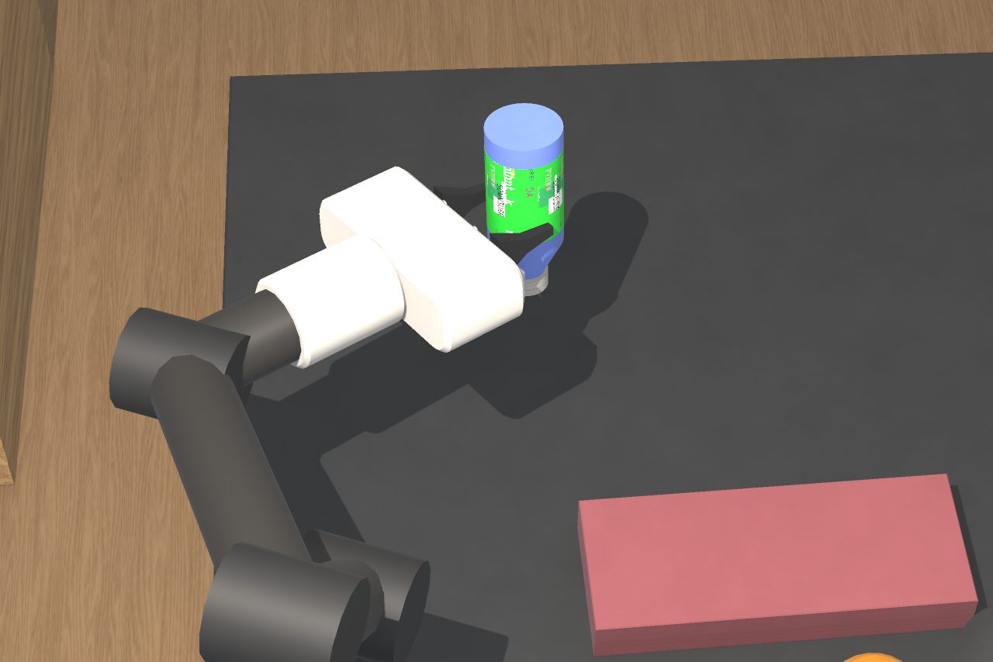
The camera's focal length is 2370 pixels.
- Depth of the bottle @ (526, 181) from the viewer? Report lengths in meters.
- 1.53 m
- From the surface at (654, 573), how far is the box @ (773, 564)? Report lengths in meters.
- 0.08 m
- Who's closer to the camera, the surface at (814, 275) or the surface at (263, 347)?
- The surface at (263, 347)
- Is the surface at (654, 573) less than 1 m away from where the picture was taken? (Y/N)
- N
- Camera-to-surface at (246, 521) range? Report lengths in meters.
- 1.28 m
